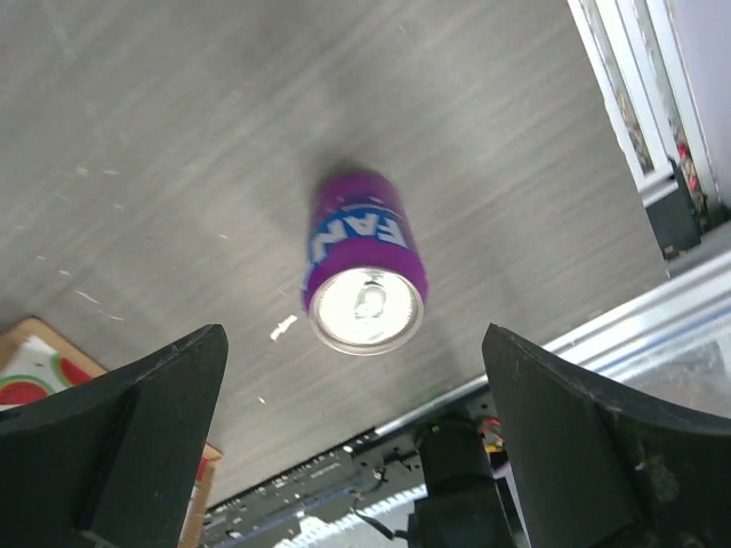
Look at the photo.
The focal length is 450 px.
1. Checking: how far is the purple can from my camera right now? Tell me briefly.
Roughly 8.2 in.
